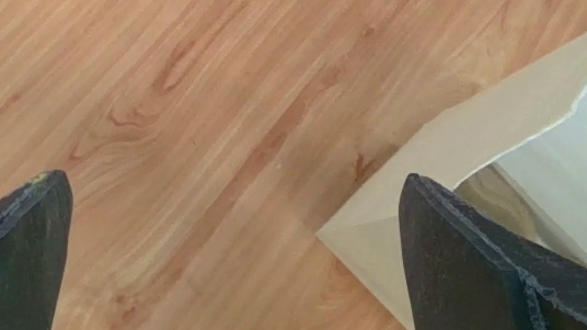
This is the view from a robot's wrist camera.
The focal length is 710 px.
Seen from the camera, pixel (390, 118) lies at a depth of 0.545 metres.
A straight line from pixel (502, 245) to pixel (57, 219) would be 0.082 metres long.
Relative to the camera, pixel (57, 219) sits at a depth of 0.138 metres.
